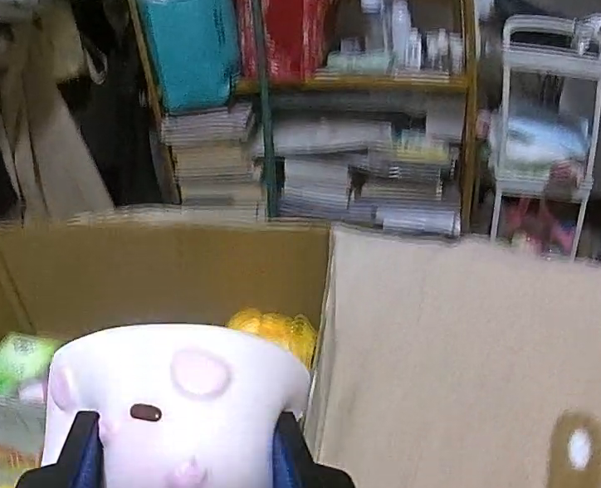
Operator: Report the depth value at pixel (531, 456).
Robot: about 27.6 cm
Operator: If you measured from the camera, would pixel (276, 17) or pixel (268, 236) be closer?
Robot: pixel (268, 236)
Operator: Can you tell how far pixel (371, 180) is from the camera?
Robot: about 113.1 cm
